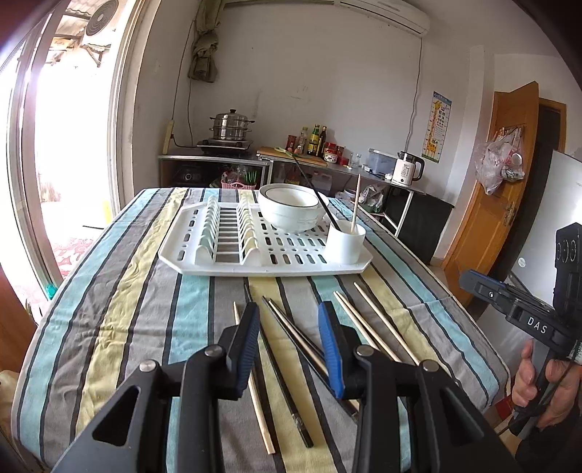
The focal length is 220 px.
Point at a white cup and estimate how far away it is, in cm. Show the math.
Location: (344, 245)
Edge pixels: (327, 238), (362, 246)
Apparent span = √((362 - 327)² + (246 - 238)²) = 36 px
Physical span ≈ 6.5 cm
Distance from the camera = focal length × physical span / apparent span = 220 × 6.5 / 36 = 39.7 cm
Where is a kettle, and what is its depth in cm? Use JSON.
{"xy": [405, 170], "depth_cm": 130.3}
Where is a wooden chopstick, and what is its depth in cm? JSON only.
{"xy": [374, 307], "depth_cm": 32.3}
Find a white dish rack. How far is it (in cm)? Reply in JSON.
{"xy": [213, 237], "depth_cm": 39.4}
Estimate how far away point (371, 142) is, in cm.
160.4
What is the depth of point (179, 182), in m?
1.38
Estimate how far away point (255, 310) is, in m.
0.11
